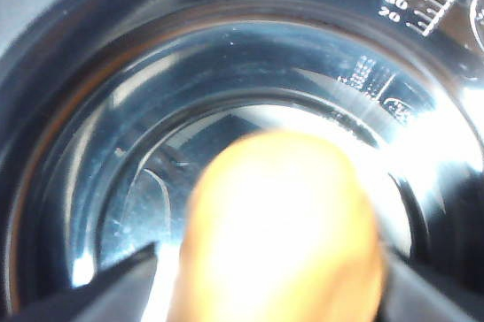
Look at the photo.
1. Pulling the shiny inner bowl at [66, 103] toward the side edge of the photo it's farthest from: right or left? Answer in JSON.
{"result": "right"}
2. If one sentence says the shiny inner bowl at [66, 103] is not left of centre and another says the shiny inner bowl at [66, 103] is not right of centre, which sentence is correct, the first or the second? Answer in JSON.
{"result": "the second"}
